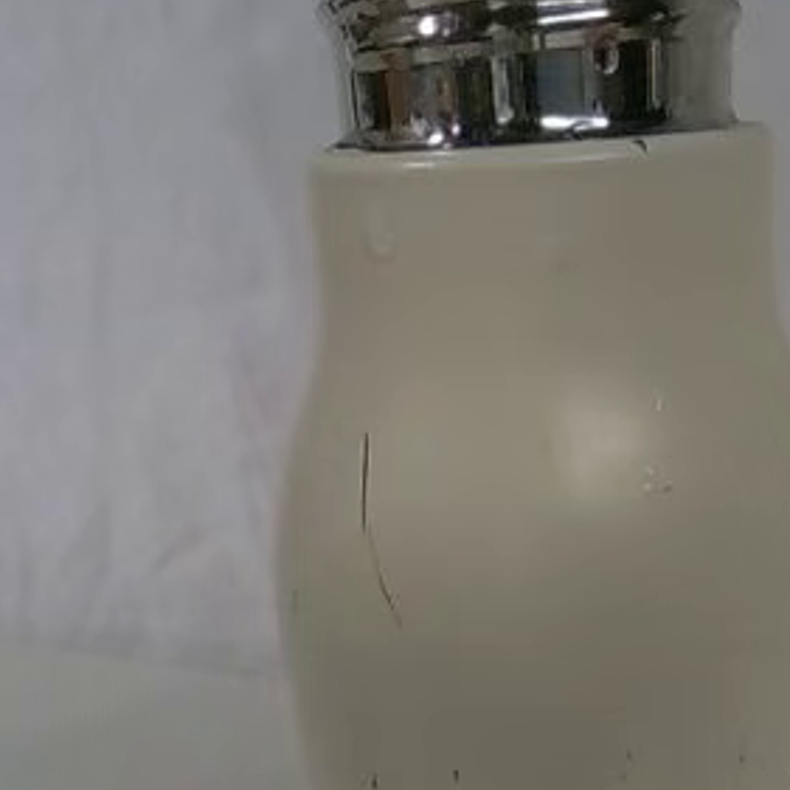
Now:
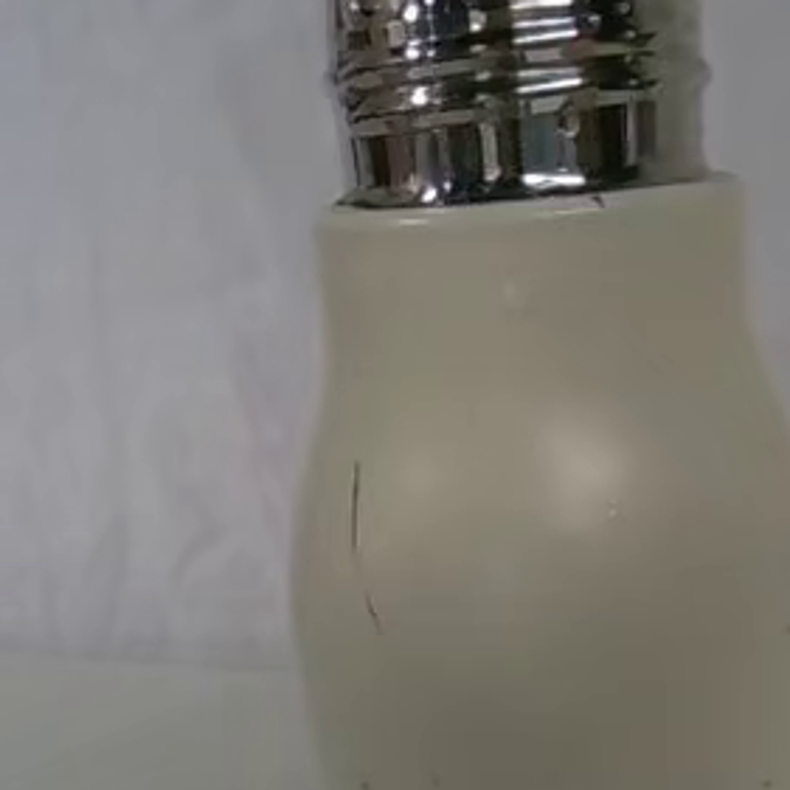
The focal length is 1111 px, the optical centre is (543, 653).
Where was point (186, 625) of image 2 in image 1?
[162, 623]
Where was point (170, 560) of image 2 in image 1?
[150, 558]
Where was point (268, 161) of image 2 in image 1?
[281, 175]
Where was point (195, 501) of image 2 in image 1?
[181, 501]
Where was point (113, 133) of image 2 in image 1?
[128, 134]
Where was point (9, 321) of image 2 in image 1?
[7, 310]
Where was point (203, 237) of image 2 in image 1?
[210, 243]
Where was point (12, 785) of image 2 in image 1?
out of view
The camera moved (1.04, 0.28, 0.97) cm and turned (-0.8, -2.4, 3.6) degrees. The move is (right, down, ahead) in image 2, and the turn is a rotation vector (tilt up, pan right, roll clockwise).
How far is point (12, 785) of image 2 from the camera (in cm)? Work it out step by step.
In image 1: out of view, so can't triangulate
Estimated depth ~ 44.8 cm
